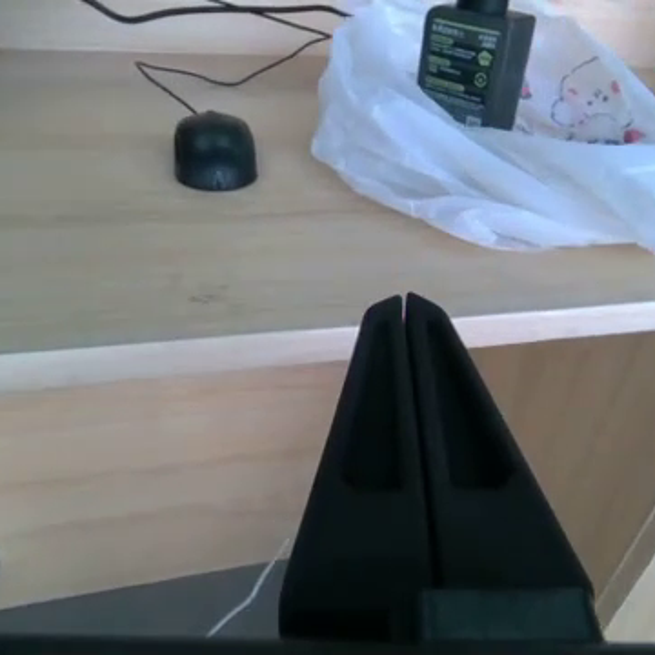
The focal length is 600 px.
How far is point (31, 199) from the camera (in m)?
0.34
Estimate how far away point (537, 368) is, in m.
0.61
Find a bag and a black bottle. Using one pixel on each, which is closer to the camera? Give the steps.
Bag: at (603, 173), depth ~ 26.3 cm
Black bottle: at (477, 35), depth ~ 35.8 cm
Compare the depths: 26.3 < 35.8
Closer to the camera: bag
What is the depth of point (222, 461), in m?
0.96
